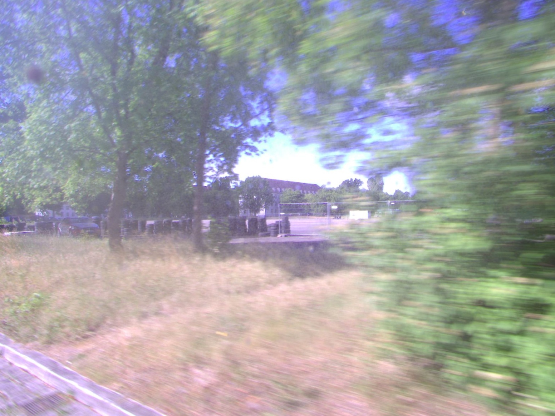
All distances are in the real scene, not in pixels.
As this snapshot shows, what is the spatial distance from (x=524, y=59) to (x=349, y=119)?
204 cm

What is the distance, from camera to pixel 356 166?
9.89 feet

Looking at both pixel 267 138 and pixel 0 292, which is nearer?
pixel 0 292

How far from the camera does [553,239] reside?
224cm

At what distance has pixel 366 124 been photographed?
3.47 metres

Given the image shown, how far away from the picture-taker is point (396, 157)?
2.55 metres

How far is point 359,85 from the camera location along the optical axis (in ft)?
4.57

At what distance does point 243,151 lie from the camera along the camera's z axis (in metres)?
10.8

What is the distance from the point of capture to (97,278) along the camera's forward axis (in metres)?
7.01

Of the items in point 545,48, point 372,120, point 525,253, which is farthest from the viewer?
point 372,120

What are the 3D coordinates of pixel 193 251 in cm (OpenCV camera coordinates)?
(-199, 100, 853)

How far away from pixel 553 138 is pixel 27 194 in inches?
460

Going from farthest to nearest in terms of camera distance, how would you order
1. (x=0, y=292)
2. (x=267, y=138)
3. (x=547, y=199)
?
1. (x=267, y=138)
2. (x=0, y=292)
3. (x=547, y=199)

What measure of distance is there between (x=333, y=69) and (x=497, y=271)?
242 cm

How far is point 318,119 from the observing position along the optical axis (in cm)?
303

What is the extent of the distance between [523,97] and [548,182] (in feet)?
3.54

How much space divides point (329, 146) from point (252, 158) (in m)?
8.85

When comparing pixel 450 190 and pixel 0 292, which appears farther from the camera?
pixel 0 292

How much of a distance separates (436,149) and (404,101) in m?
0.50

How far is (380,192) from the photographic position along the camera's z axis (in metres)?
2.81

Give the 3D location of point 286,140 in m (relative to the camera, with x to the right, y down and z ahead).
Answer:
(0.07, -0.49, 2.68)

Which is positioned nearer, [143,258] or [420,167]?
[420,167]

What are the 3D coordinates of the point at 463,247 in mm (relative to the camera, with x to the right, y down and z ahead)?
(1122, 229, 2047)
